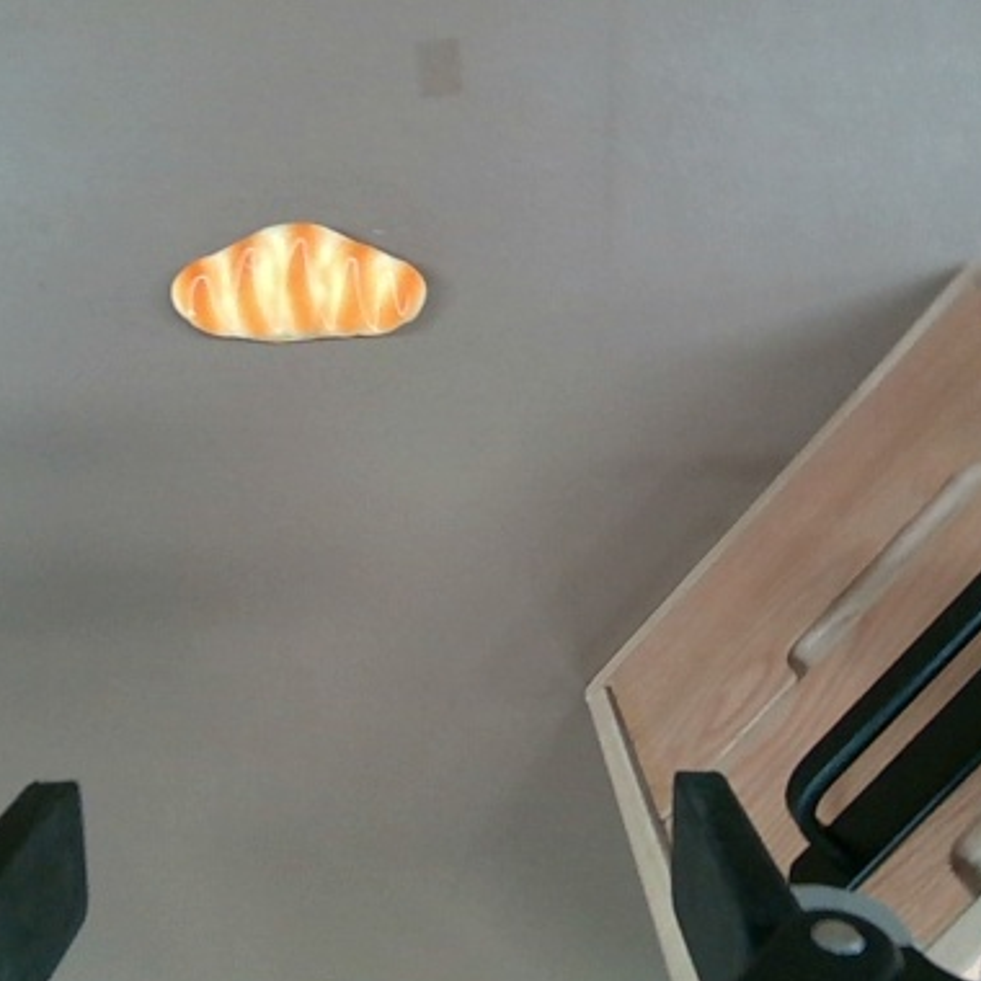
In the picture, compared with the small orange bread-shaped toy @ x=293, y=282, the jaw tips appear lower.
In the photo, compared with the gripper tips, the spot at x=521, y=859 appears lower.
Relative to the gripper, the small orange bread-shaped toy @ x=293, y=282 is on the left.
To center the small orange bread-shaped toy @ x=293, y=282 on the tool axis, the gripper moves 0.066 m left and 0.066 m up.
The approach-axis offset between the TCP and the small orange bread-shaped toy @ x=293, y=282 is 0.375 m.
